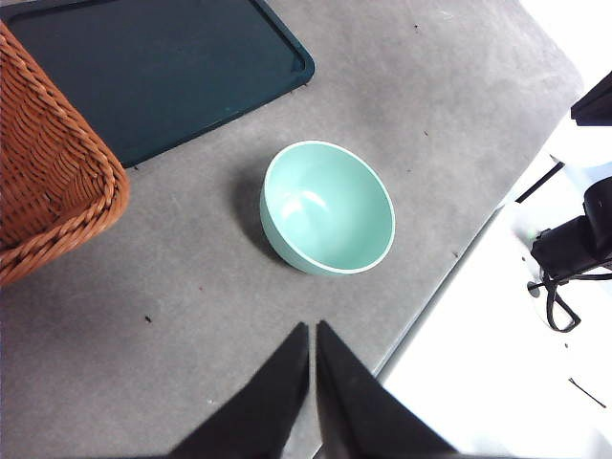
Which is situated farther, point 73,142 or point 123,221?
point 123,221

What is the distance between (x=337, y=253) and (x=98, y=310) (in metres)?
0.193

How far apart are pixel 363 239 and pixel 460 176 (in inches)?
8.56

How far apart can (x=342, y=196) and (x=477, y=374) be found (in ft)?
0.705

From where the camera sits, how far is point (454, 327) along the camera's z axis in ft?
1.417

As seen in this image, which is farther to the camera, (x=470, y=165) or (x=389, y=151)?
(x=470, y=165)

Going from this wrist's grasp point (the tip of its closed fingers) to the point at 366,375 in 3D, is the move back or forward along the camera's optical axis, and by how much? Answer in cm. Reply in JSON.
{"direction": "back", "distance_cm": 3.3}

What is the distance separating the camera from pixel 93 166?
0.273m

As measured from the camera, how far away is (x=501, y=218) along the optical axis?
539 mm

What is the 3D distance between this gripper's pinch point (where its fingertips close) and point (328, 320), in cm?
25.4

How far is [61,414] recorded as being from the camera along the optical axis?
0.262 m

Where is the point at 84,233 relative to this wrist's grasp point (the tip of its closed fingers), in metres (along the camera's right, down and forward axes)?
(-0.133, -0.027, 0.129)

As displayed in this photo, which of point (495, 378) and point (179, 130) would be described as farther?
point (495, 378)

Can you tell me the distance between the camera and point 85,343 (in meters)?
0.284

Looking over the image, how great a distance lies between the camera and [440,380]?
0.398 meters

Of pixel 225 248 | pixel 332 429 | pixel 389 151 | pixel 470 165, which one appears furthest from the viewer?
pixel 470 165

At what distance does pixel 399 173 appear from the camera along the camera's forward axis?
489mm

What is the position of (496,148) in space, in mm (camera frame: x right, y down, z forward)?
(252, -112, 599)

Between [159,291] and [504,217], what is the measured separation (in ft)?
1.376

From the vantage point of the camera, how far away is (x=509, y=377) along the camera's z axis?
0.437 m

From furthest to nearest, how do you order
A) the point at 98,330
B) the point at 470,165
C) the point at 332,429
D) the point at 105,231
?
the point at 470,165
the point at 105,231
the point at 98,330
the point at 332,429

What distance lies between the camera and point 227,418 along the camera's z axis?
3.01 inches

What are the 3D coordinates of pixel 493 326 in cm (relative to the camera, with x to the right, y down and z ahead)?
(18.9, 10.1, 45.6)

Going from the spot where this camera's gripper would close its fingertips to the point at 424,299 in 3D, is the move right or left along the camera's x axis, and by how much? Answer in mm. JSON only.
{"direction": "right", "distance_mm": 108}

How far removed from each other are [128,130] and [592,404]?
545 millimetres

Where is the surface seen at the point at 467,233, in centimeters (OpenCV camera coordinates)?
(17.6, 0.4, 49.7)

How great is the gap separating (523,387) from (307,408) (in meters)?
0.242
